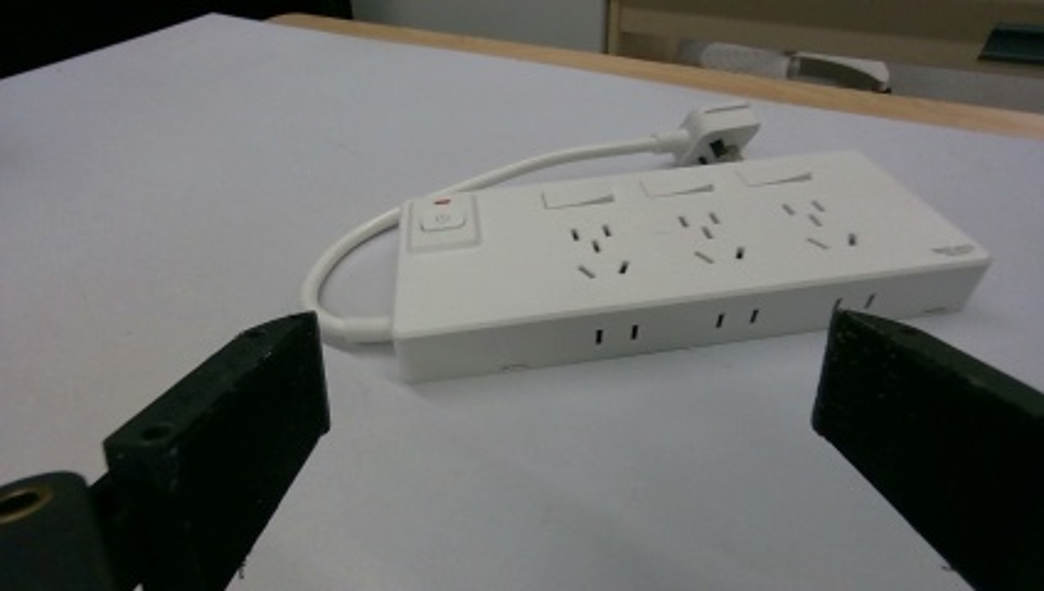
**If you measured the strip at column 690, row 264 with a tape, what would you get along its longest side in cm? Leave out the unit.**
25.6

